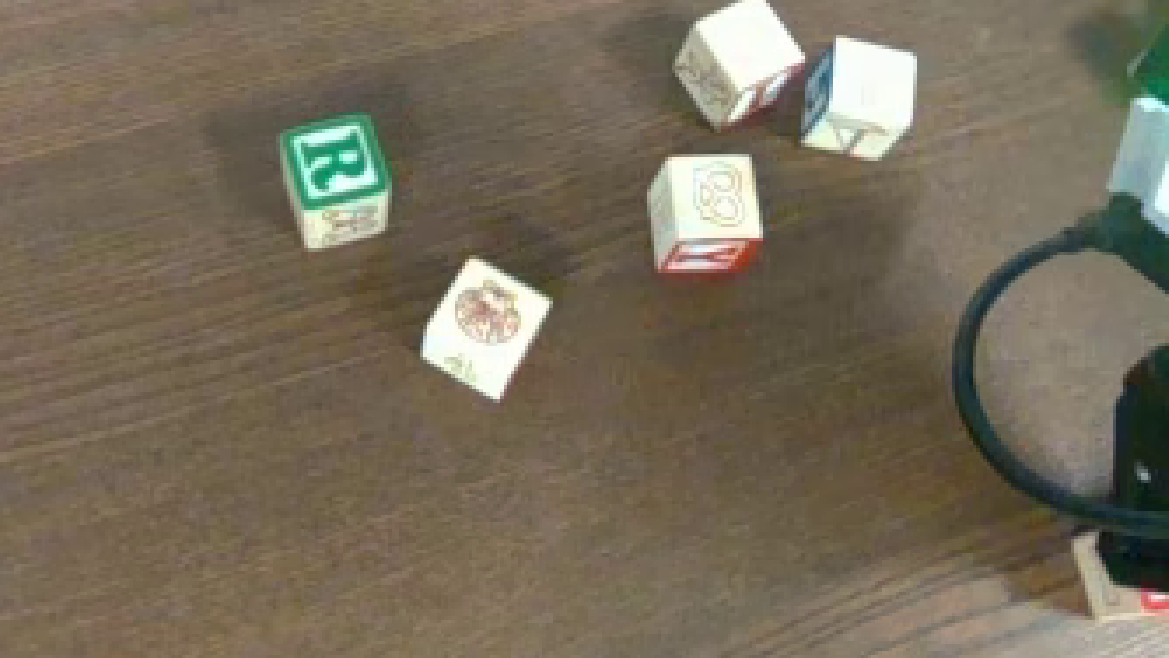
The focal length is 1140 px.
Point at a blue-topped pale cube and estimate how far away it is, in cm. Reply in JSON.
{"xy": [862, 78], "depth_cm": 40.5}
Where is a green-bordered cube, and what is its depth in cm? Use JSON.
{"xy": [334, 159], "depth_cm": 36.7}
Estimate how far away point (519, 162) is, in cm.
41.0
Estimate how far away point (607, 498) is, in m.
0.379
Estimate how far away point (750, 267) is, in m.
0.411
